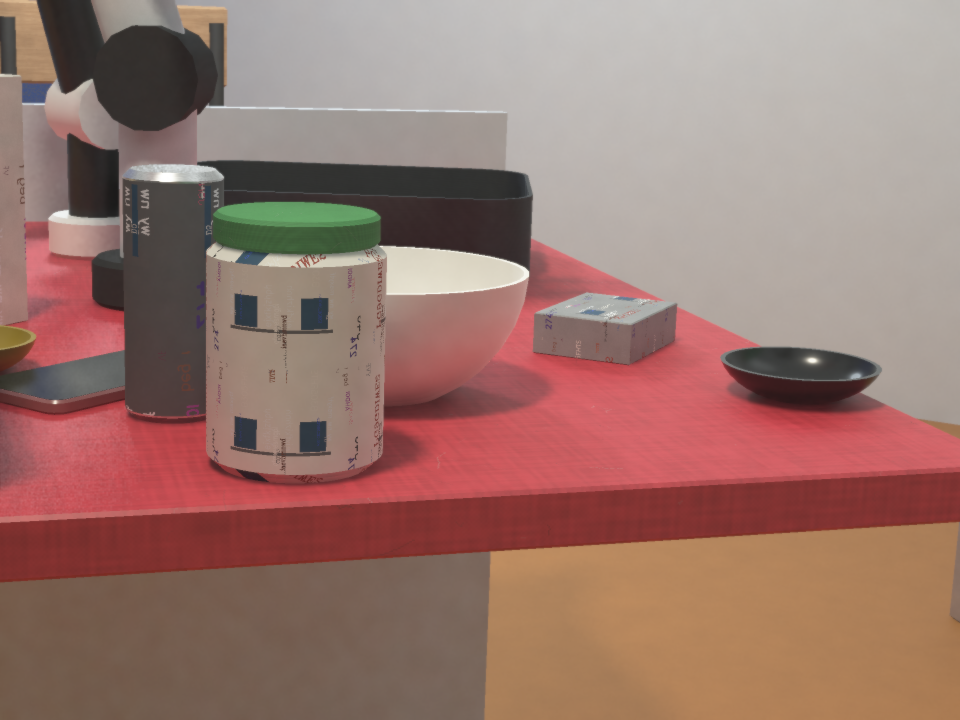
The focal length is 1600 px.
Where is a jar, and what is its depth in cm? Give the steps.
Location: (295, 341)
Opposite edges: (296, 202), (296, 482)
Span in pixels = 482 − 202 = 280 px
Physical span ≈ 13.7 cm
Distance from the camera = focal length × physical span / span in pixels = 1600 × 13.7 / 280 = 78.3 cm
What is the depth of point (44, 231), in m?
1.529
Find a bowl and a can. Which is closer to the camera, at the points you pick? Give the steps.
Bowl: at (800, 368), depth ≈ 100.2 cm
Can: at (167, 288), depth ≈ 83.5 cm
Depths: 83.5 < 100.2
Closer: can
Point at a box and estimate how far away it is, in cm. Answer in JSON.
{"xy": [604, 328], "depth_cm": 103.8}
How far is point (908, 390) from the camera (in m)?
3.584
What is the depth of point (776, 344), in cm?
371.7
